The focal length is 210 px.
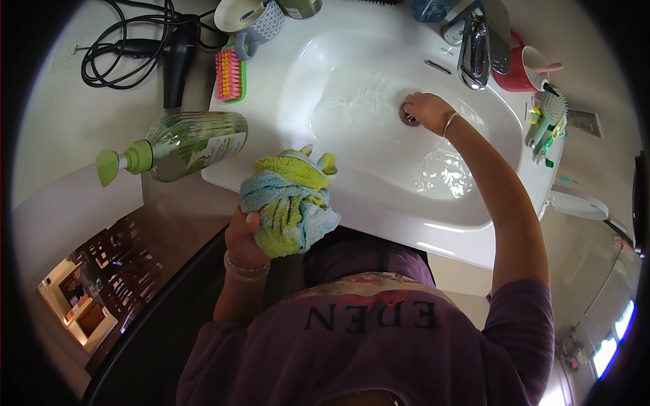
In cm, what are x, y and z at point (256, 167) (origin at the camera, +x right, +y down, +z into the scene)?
(-6.9, -3.4, 18.4)

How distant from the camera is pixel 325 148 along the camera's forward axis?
44.4 cm

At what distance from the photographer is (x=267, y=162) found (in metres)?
0.184

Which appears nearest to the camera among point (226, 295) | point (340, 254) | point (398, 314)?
point (398, 314)

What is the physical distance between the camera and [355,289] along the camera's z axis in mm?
220

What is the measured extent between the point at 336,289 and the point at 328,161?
18.9cm

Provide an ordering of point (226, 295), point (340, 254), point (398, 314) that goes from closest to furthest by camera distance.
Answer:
point (398, 314)
point (226, 295)
point (340, 254)

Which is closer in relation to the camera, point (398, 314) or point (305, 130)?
point (398, 314)

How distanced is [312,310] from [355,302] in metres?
0.045

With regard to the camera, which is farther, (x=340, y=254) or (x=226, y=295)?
(x=340, y=254)

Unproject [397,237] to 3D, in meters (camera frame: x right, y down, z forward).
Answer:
(0.134, 0.068, 0.400)

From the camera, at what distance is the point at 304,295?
8.73 inches

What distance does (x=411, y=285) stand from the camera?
212 millimetres

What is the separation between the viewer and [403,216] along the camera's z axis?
426 mm

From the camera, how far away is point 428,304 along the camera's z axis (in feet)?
0.572

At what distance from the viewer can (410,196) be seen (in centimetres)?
44.6

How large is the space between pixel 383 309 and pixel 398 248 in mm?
219

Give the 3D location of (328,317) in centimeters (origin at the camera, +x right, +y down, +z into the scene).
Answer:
(-0.2, 11.2, 18.1)

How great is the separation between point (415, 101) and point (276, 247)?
0.358 m

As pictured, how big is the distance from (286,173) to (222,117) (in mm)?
208

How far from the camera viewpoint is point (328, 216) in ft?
0.887

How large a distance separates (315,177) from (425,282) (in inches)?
11.88
